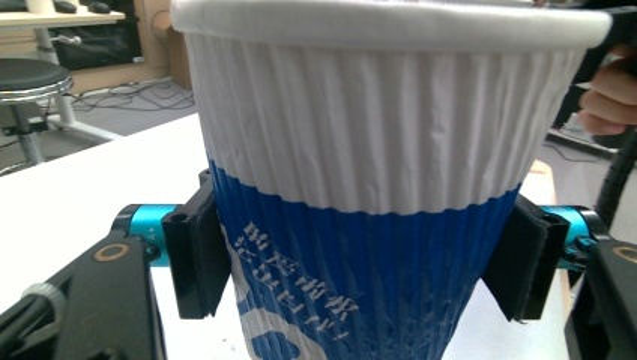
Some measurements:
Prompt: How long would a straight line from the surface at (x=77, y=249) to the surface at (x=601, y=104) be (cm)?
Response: 44.2 centimeters.

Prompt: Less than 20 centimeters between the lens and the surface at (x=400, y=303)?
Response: Yes.

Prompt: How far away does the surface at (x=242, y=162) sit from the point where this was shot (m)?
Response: 0.062 meters.

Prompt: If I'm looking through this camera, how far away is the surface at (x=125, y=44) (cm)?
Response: 233.8 centimeters.

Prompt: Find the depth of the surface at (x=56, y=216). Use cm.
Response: 30.8 centimeters.

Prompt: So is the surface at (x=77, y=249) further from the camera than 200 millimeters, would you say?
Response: Yes.

